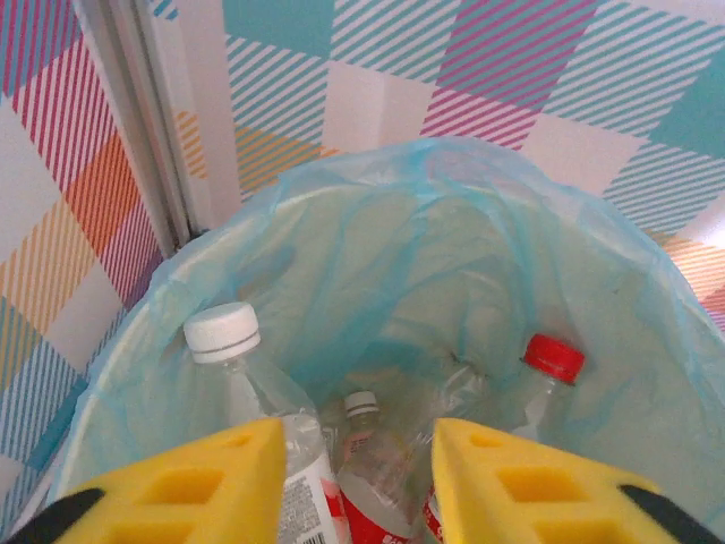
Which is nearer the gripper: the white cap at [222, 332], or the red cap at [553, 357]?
the white cap
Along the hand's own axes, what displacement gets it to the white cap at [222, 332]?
left 5.1 cm, down 2.1 cm, forward 7.2 cm
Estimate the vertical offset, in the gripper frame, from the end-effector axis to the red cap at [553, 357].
down 7.7 cm
